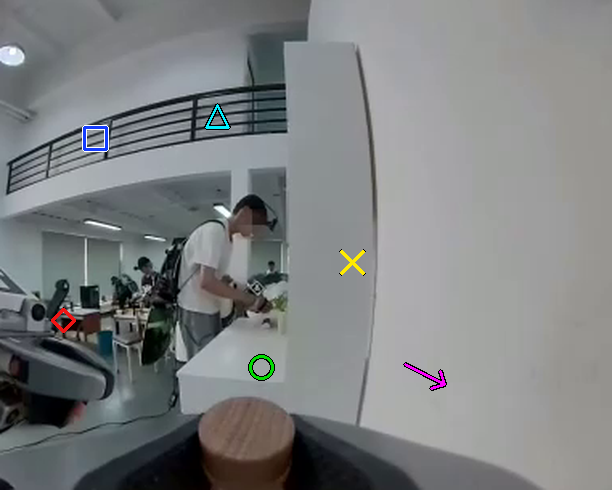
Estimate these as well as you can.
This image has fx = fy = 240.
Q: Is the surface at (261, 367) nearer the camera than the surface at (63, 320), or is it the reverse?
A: surface at (261, 367)
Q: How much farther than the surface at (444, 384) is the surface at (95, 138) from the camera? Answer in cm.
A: 280
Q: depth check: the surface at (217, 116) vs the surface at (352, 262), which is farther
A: surface at (217, 116)
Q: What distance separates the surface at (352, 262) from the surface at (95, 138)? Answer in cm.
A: 474
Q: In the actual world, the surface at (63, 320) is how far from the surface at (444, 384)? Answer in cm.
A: 494
